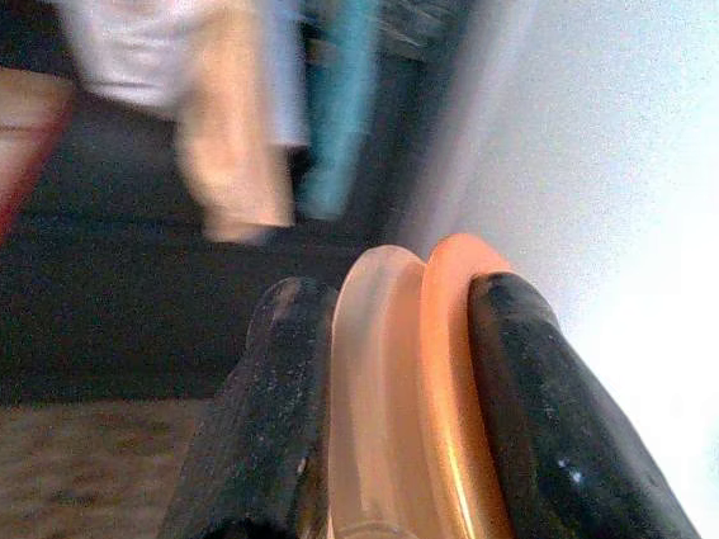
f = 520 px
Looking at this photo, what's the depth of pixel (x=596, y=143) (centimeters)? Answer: 58.2
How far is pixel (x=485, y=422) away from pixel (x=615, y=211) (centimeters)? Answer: 54.6
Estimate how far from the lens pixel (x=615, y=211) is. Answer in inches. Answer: 21.4
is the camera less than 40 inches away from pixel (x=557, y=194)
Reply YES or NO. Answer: YES
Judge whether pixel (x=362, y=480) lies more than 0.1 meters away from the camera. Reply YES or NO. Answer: NO
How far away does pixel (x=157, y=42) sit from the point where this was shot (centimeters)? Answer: 48.6
